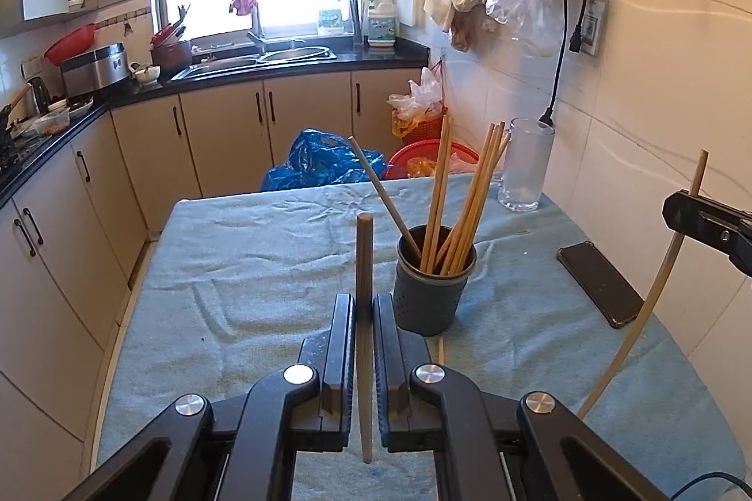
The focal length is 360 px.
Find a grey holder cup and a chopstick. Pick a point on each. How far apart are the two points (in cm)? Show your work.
Grey holder cup: pixel (426, 300), depth ≈ 34.2 cm
Chopstick: pixel (407, 232), depth ≈ 36.0 cm
Offset across the image ≈ 6.9 cm
Depth offset = 36.0 - 34.2 = 1.8 cm
Straight-line distance = √(offset across the image² + depth offset²) = √(6.9² + 1.8²) = 7.1 cm
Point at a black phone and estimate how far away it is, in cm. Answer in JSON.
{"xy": [595, 274], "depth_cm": 43.6}
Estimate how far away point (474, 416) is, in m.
0.06
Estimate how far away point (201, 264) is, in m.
0.47
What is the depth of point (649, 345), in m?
0.33
